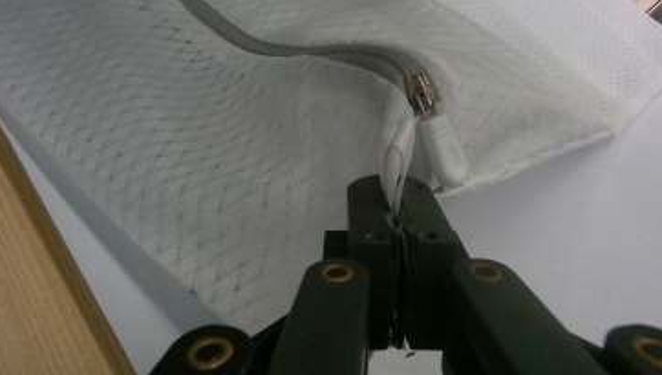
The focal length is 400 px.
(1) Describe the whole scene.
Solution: A black gripper with brass-coloured rings at its joints is pinching a bit of white material beside a zipper on a white mesh bag. The zipper has a grey track, a metal slider and a white pull tab. The bag lies on a pale surface, and there is a piece of light wood at the left edge.
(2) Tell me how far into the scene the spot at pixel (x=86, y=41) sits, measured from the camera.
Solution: The depth is 6.8 inches.
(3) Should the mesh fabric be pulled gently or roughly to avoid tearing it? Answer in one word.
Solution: Gently
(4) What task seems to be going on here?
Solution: The gripper seems to be holding a white mesh bag near its zipper in order to open or close it.
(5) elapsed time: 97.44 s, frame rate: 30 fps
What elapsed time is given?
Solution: The elapsed time given is 97.44 s.
